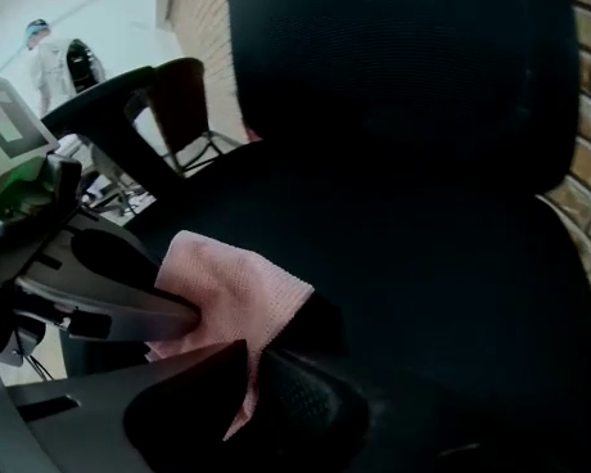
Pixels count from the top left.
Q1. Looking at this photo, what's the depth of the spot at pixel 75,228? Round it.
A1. Around 7 cm.

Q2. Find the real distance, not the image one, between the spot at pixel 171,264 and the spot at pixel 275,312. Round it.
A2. Around 8 cm.

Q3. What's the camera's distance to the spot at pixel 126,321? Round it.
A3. Around 7 cm.

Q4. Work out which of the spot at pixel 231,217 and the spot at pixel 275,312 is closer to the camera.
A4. The spot at pixel 275,312.

